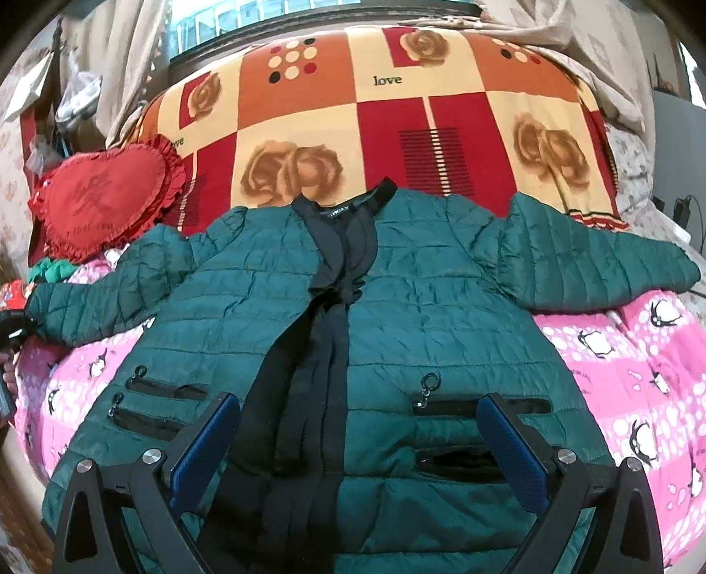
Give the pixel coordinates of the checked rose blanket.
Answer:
(398, 127)

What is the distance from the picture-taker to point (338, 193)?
0.488m

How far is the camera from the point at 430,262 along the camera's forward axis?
0.349 meters

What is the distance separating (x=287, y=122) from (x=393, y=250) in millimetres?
366

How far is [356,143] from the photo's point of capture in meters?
0.480

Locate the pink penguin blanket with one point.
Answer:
[627, 356]

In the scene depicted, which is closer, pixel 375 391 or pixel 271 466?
pixel 271 466

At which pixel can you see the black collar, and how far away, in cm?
[343,210], 44.3 cm

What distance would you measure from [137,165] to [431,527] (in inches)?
32.50

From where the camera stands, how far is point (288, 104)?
49.1 cm

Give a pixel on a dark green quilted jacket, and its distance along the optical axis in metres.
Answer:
[443, 319], 0.259 metres

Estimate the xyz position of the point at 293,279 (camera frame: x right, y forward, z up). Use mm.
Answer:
(-73, 341, 10)

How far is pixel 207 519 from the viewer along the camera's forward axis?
9.8cm

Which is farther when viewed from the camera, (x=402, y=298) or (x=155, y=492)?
(x=402, y=298)

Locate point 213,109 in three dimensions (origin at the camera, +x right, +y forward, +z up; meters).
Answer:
(-0.326, 0.517, 0.431)

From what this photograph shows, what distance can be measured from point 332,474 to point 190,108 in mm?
793

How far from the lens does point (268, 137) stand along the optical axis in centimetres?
50.4

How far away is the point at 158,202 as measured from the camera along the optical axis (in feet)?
1.763

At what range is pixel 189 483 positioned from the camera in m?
0.058

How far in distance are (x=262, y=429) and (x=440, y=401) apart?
122 mm

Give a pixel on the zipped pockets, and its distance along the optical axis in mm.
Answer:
[162, 388], 199 mm

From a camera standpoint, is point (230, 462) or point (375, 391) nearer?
point (230, 462)
